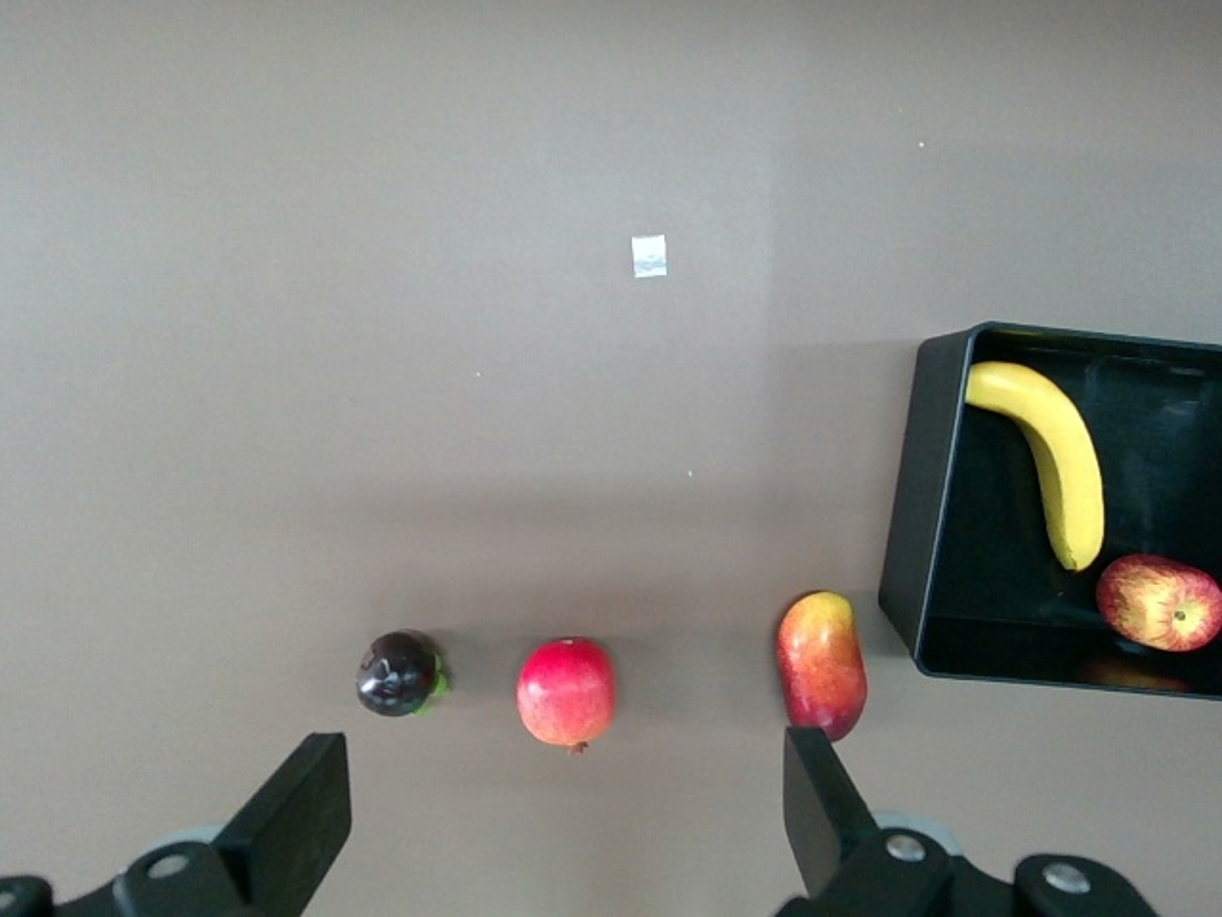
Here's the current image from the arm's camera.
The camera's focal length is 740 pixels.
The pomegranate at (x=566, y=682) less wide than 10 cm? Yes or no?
Yes.
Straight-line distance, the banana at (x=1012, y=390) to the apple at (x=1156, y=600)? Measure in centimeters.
~18.9 cm.
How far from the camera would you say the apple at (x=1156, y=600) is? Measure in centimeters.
~53.8 cm.
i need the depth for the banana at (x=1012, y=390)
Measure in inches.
~20.9 in.
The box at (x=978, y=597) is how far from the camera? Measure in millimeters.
~599 mm.
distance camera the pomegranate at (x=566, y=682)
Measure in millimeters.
~545 mm.
